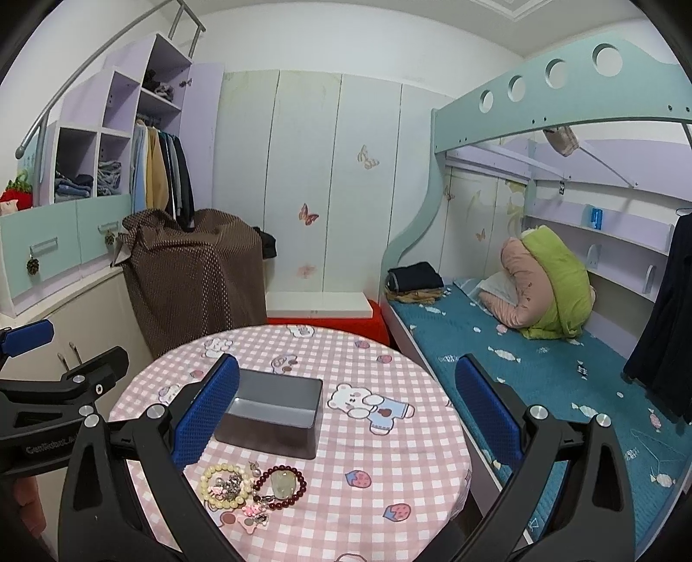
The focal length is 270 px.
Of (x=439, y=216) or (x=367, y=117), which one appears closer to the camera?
(x=367, y=117)

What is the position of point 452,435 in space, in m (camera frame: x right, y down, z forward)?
(0.156, 0.226, 0.322)

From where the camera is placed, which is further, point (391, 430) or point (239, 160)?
point (239, 160)

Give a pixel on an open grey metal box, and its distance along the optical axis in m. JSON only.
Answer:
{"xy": [273, 411], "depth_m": 0.361}

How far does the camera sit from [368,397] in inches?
16.27

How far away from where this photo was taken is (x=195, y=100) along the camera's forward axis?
3.868 ft

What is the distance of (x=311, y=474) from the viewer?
0.26m

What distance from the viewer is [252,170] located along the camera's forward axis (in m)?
1.47

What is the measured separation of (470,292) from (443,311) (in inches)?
15.16

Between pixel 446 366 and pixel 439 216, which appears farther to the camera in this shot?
pixel 439 216

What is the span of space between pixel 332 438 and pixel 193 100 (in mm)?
1844

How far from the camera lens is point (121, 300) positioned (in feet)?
2.62

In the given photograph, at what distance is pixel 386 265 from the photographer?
1.72m

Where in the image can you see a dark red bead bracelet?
[280, 481]

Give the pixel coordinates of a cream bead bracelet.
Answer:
[225, 482]

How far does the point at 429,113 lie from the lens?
1.46 metres

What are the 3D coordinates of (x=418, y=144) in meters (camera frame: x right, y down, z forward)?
(0.469, -0.887, 1.522)

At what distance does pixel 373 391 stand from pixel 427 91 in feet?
6.02

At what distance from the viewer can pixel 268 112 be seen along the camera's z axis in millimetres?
1360

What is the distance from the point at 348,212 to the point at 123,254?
127.2 cm
